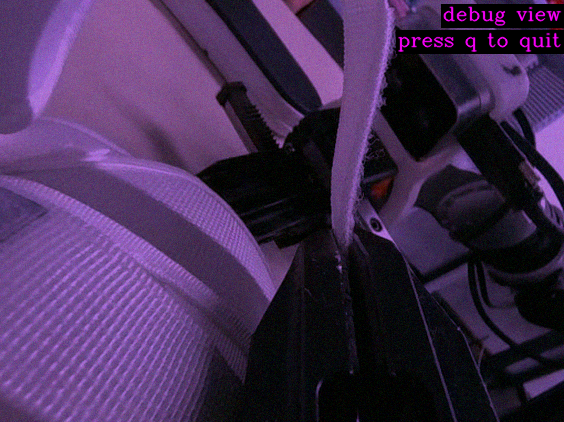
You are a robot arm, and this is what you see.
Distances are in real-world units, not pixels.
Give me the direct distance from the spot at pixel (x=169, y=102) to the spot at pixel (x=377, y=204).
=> Approximately 126 millimeters.
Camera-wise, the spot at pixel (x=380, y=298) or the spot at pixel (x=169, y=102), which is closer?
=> The spot at pixel (x=380, y=298).
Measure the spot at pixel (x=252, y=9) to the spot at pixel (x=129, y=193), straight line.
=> Approximately 292 millimeters.
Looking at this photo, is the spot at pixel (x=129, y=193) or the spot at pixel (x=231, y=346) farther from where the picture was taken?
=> The spot at pixel (x=129, y=193).
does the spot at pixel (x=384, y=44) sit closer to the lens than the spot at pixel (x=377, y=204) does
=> Yes.
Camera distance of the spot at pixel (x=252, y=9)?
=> Approximately 343 millimeters.
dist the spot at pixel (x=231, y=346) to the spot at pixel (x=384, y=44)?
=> Approximately 57 millimeters.
